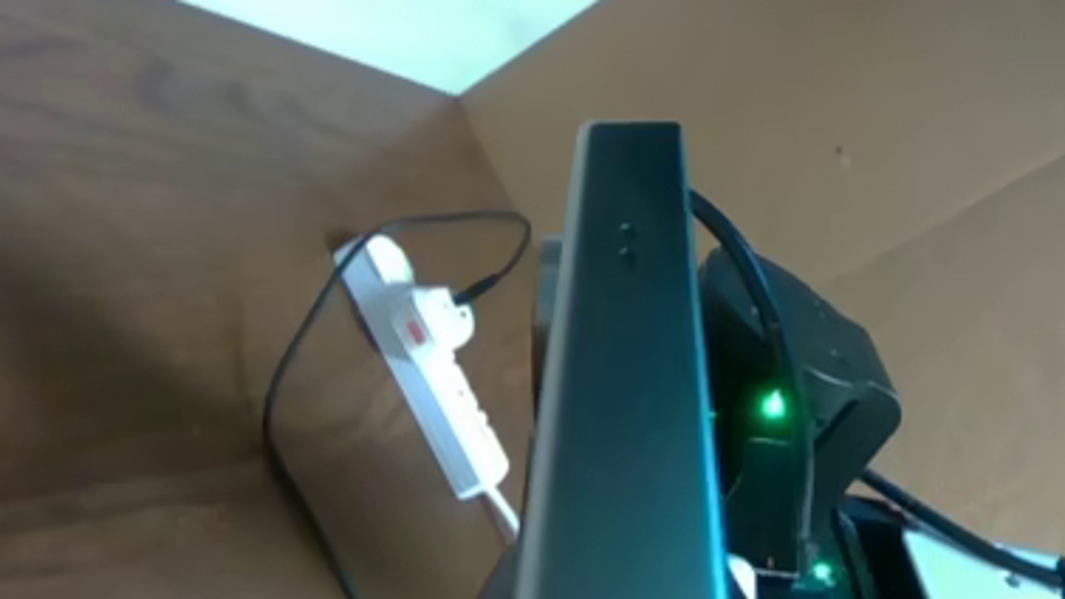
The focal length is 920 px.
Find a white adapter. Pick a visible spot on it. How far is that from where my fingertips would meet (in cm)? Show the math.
Where the fingertips would meet: pixel (629, 592), depth ≈ 9.5 cm
White adapter: pixel (419, 326), depth ≈ 66.0 cm
Forward = object depth − fingertip depth = 66.0 − 9.5 = 56.5 cm
Right of the fingertips ≈ -15.6 cm
Down from the fingertips ≈ 0.9 cm
Total distance = √(forward² + right² + down²) = √(56.5² + (-15.6)² + 0.9²) = 58.6 cm
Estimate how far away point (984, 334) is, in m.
0.979
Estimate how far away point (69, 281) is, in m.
0.445
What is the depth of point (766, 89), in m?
1.035
